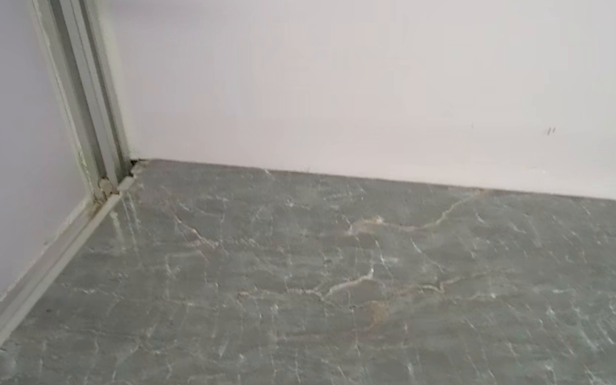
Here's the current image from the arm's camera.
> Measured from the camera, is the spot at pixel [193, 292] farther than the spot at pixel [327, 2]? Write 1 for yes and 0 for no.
0
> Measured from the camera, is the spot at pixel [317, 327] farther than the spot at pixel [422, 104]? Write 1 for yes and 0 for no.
0
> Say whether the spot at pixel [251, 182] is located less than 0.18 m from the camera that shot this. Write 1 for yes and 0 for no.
0
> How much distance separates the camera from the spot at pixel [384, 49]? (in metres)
Maybe 0.419 m.
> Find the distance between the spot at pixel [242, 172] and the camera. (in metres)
Around 0.456 m.
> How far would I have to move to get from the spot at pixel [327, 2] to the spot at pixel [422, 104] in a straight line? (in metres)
I get 0.108 m.
